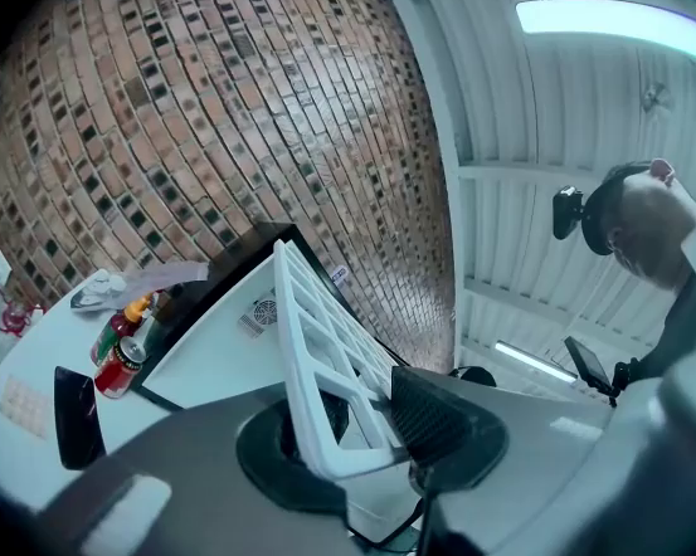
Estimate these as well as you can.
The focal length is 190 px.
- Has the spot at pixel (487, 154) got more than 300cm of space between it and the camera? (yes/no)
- No.
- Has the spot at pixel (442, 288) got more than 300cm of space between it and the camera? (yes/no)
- No.
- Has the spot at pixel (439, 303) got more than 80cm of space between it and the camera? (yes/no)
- Yes.
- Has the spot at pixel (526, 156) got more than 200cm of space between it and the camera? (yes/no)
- No.
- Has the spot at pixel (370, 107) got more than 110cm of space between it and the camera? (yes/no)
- No.
